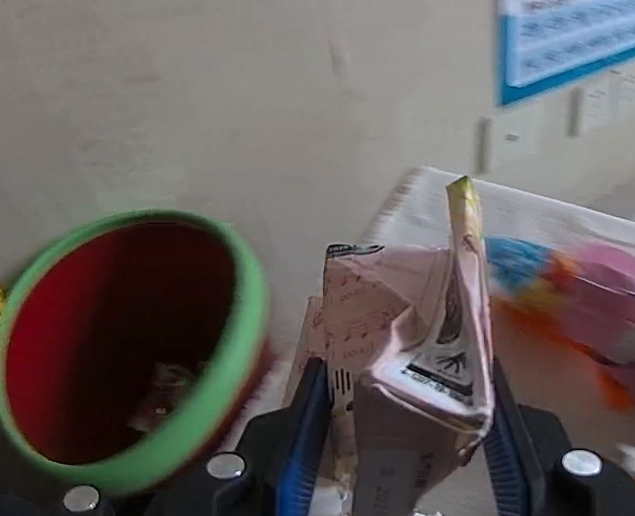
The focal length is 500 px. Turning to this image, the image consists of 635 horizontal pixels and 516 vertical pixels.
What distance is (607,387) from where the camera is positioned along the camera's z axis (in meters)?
0.24

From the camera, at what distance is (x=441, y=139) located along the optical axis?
0.56 metres

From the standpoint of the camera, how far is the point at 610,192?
2.656ft

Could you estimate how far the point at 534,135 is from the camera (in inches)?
24.40

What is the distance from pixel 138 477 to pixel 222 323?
0.23 metres

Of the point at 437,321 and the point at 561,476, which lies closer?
the point at 561,476

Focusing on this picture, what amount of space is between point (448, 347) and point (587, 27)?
62.8 cm

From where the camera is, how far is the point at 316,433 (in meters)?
0.10

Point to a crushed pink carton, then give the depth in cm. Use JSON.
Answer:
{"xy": [415, 362], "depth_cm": 8.9}

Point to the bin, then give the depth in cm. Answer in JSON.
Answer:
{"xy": [126, 354], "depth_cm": 49.7}

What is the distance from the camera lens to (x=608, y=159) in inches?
29.00

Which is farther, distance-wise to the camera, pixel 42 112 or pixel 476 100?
pixel 476 100

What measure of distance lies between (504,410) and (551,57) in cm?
59.1

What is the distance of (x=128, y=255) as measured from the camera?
441 mm

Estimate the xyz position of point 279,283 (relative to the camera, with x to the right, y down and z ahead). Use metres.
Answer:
(-0.046, 0.030, 0.593)

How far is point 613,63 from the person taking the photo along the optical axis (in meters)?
0.59

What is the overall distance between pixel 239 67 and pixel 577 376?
357 mm

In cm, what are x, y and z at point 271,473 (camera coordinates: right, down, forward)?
(-0.9, 3.8, 8.1)

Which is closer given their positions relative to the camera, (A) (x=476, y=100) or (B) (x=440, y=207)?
(B) (x=440, y=207)
